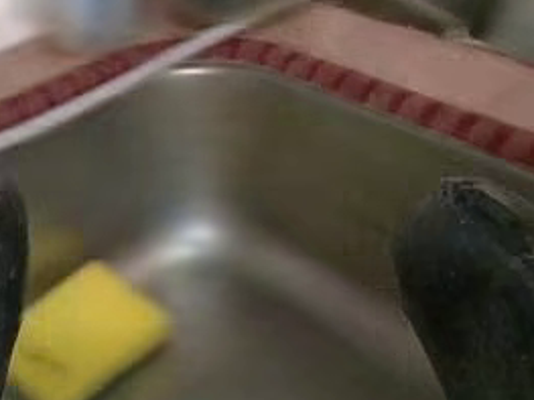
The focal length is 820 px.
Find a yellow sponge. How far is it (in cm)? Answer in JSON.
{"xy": [92, 329], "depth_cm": 49.3}
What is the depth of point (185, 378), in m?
0.493
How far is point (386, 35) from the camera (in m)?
0.508
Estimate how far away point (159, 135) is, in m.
0.521
